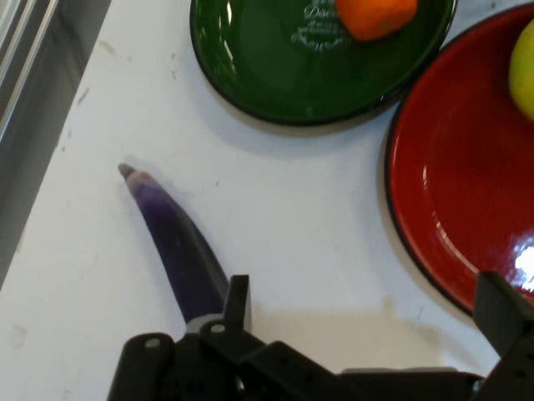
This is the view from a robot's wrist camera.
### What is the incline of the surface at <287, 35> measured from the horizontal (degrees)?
1

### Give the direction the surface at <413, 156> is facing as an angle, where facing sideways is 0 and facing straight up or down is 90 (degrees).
40

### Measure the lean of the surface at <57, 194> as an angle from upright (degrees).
90

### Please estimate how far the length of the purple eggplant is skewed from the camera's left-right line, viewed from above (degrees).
60

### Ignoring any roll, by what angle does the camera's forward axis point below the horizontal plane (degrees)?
70

